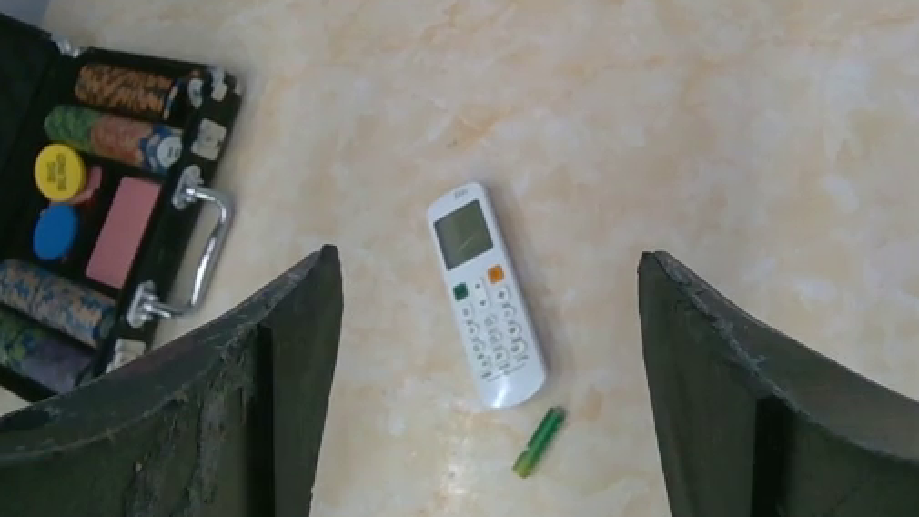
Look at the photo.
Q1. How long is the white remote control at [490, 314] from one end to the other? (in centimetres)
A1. The object referred to as the white remote control at [490, 314] is roughly 14.4 centimetres long.

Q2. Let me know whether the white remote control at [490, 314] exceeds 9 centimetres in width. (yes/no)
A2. No.

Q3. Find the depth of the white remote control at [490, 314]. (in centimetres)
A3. The distance from the camera to the white remote control at [490, 314] is 48.7 centimetres.

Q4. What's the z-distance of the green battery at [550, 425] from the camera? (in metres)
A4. The green battery at [550, 425] appears at a camera distance of 0.462 metres.

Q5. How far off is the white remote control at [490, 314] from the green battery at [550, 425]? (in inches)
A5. The distance from the green battery at [550, 425] to the white remote control at [490, 314] is 2.9 inches.

